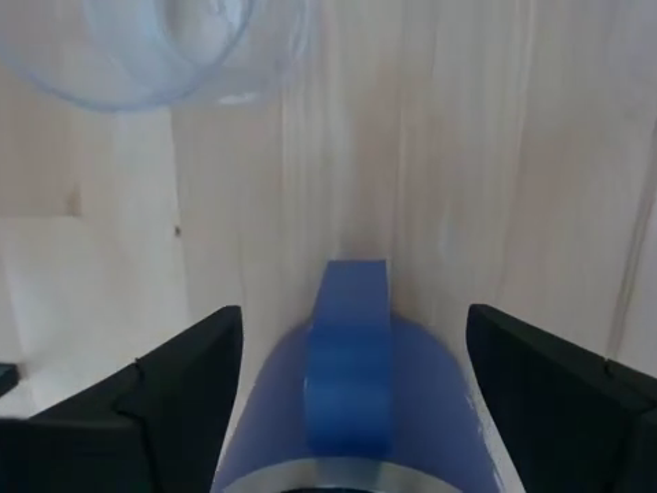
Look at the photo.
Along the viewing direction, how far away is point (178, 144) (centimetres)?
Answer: 18.5
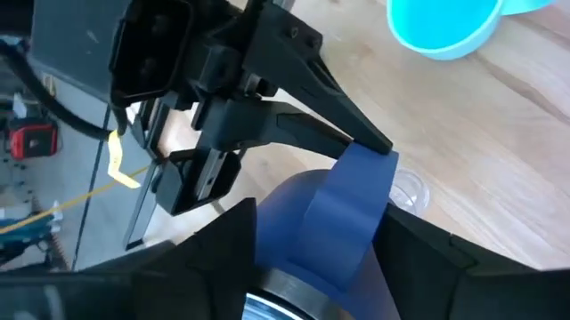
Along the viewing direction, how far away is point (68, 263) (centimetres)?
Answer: 389.2
